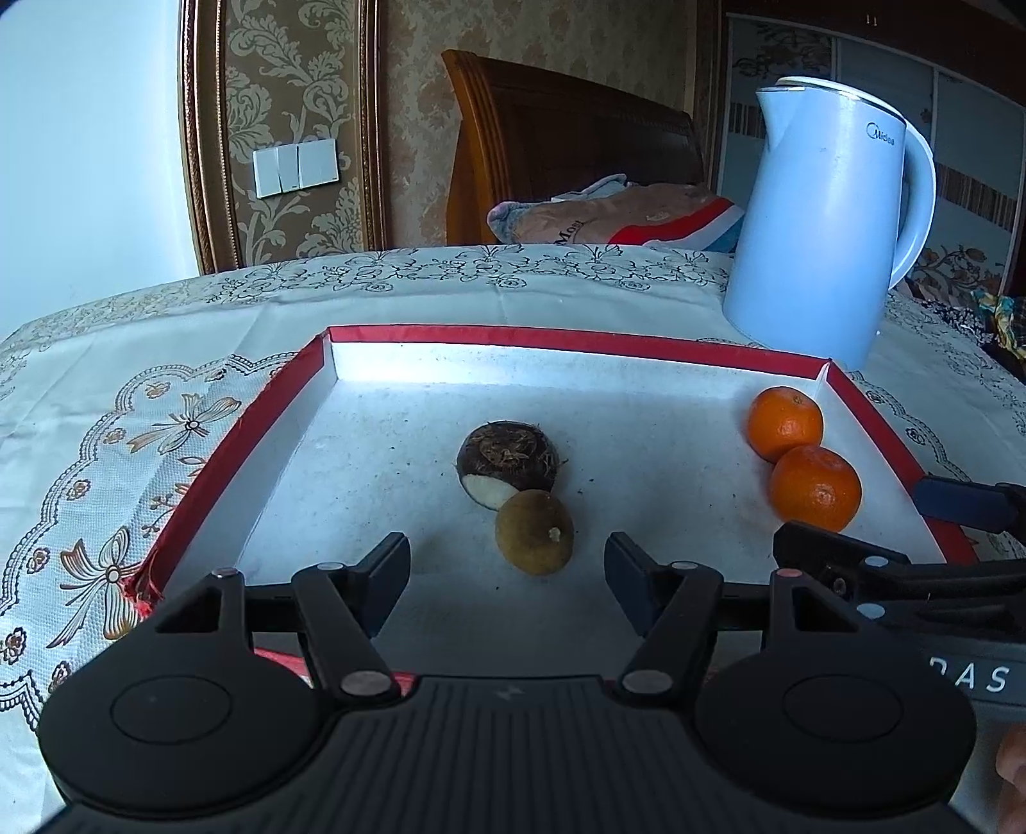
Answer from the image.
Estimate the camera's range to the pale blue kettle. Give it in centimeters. about 29.9 centimeters
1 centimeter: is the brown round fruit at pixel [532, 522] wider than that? yes
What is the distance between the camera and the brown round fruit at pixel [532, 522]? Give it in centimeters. about 16.3 centimeters
